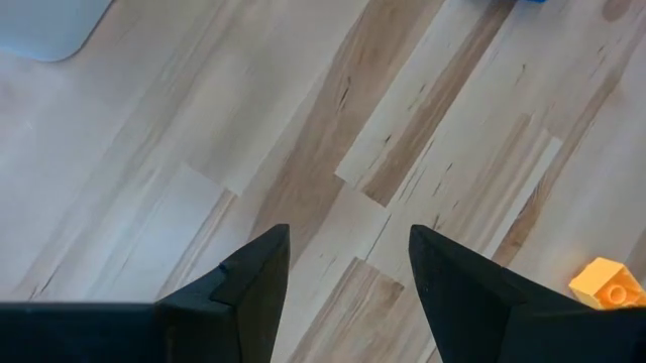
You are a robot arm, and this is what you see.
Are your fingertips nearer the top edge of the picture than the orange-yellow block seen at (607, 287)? Yes.
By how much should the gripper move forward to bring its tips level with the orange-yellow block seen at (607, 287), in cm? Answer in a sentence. In the pointing direction, the distance still to close between the jaws and the orange-yellow block seen at (607, 287) is 8.9 cm.
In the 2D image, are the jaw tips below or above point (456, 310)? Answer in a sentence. In the 2D image, the jaw tips are above point (456, 310).
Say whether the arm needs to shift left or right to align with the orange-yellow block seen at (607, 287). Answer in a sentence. To line up with the orange-yellow block seen at (607, 287), the gripper must shift right.
